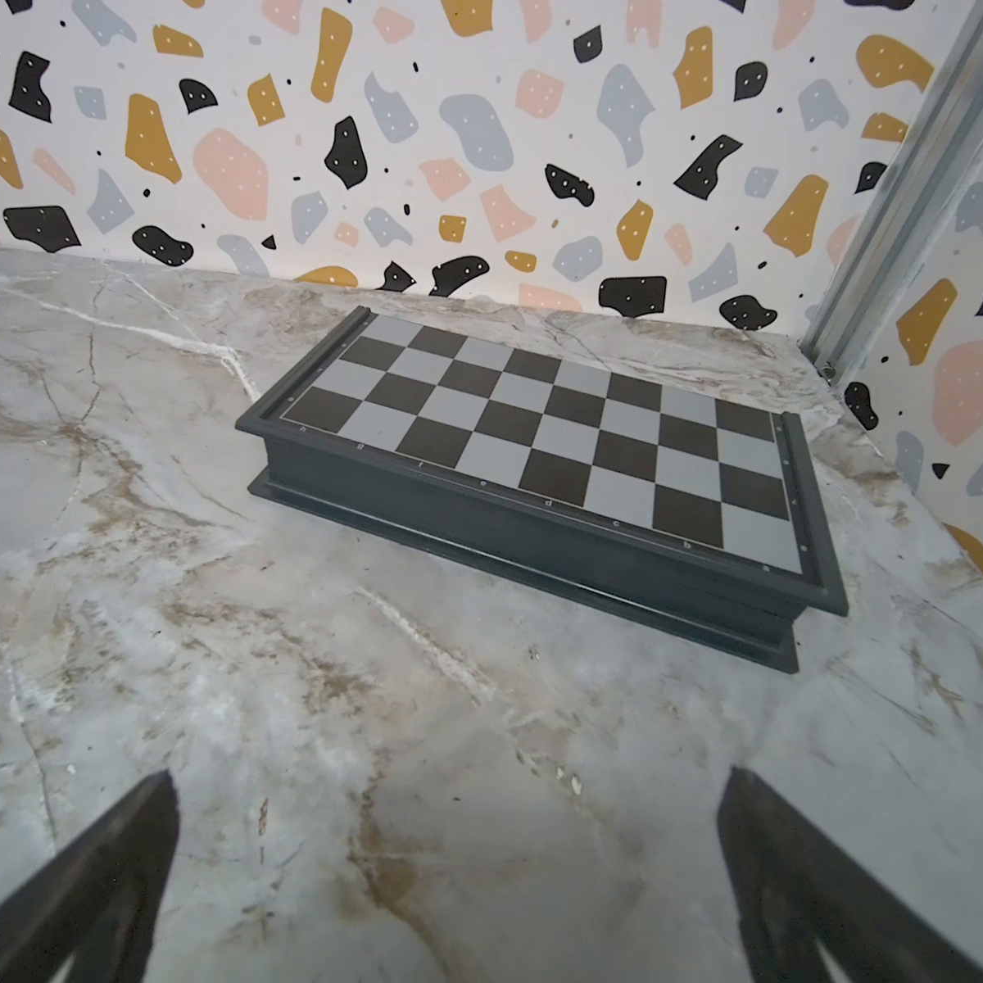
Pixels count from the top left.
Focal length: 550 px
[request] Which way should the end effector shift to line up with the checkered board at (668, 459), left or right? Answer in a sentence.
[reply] Relative to my fingers, the checkered board at (668, 459) is on my right.
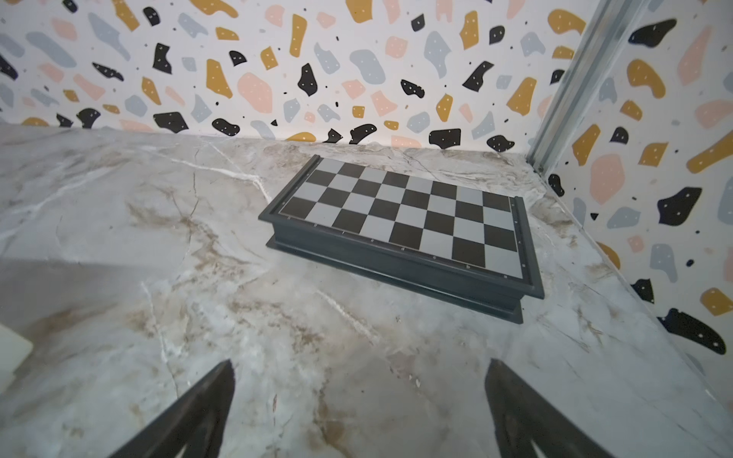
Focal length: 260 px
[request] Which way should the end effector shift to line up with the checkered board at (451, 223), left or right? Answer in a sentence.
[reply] Relative to my fingers, the checkered board at (451, 223) is on my right.
